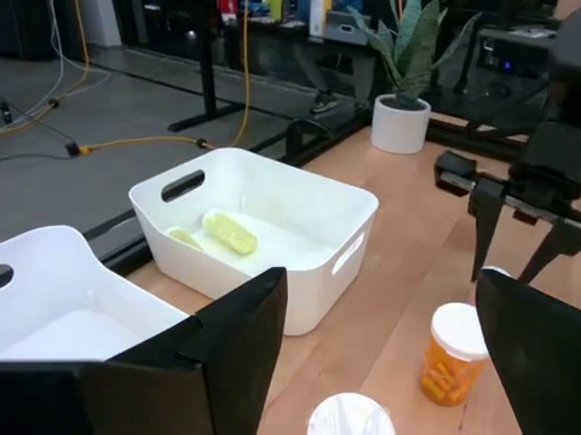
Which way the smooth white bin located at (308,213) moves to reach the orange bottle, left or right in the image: right.
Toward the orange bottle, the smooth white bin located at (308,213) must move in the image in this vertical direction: down.
